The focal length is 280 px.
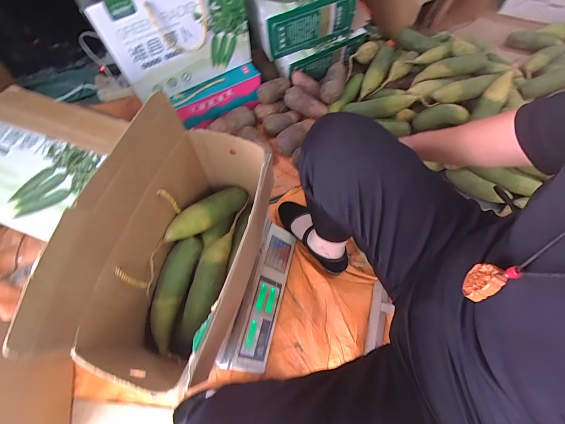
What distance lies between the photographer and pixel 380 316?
2.226 ft

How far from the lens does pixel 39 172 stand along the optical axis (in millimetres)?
541

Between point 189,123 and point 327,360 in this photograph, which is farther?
point 189,123

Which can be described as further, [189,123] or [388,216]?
[189,123]

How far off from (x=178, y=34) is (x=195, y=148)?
394mm

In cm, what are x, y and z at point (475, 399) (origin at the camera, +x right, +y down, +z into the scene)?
(18.9, 18.4, 28.1)

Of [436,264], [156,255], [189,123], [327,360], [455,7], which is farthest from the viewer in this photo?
[455,7]

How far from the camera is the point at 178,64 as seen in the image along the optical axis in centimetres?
74.5

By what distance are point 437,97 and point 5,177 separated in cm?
107.3

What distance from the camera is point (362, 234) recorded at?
16.53 inches

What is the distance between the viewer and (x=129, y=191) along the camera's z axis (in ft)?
1.331

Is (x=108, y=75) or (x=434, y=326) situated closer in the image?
(x=434, y=326)

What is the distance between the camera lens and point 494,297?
24.3 centimetres

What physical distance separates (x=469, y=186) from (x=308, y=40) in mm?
649

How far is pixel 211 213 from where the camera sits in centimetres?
53.3

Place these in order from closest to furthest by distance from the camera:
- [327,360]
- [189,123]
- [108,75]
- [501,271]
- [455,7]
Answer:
[501,271] → [327,360] → [189,123] → [108,75] → [455,7]

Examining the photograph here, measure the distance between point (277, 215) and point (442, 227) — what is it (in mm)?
480

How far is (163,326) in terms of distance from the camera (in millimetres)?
490

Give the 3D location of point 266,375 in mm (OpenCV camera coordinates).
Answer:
(-37, 370, 634)

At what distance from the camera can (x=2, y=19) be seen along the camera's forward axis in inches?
32.61

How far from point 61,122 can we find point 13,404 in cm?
53.3

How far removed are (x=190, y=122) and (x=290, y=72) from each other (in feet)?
1.172

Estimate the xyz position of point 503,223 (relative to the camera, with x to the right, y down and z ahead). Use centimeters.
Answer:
(25.4, 1.3, 33.0)
